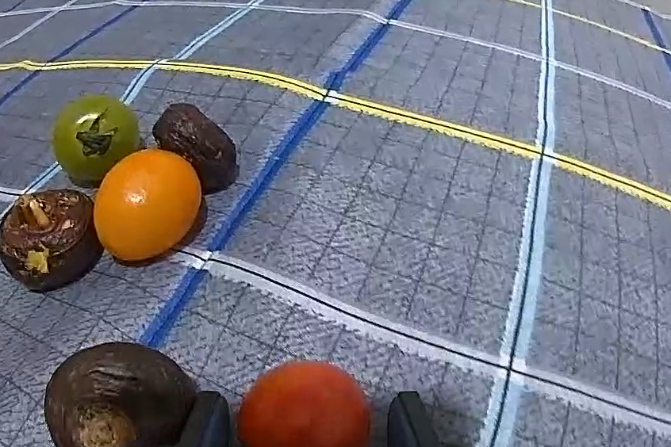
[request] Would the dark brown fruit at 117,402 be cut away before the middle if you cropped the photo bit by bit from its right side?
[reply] No.
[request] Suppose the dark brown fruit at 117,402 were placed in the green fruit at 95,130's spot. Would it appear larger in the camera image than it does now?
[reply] No.
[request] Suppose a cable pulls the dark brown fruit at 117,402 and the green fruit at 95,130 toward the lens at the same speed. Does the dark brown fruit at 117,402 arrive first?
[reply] Yes.
